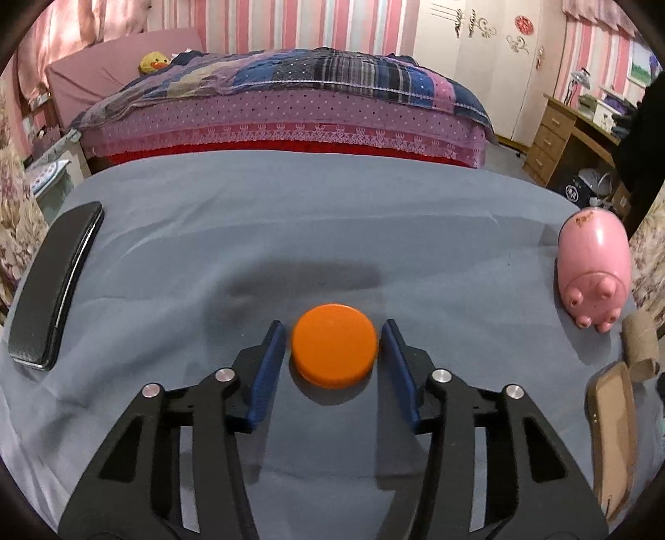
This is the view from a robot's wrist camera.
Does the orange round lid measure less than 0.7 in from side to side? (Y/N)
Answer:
N
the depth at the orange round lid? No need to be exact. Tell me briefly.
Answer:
4 in or so.
